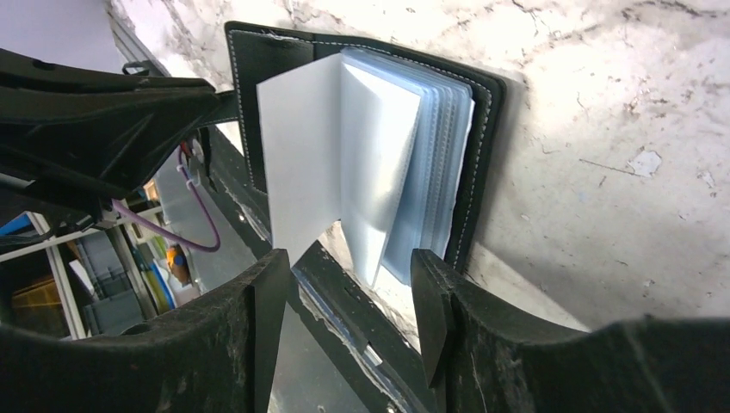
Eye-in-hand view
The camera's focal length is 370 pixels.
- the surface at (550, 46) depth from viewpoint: 110 millimeters
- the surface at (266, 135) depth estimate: 142 millimeters
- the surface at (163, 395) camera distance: 58 millimeters
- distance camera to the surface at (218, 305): 87 millimeters
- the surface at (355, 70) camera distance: 151 millimeters
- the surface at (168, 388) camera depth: 58 millimeters
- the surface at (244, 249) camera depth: 443 millimeters
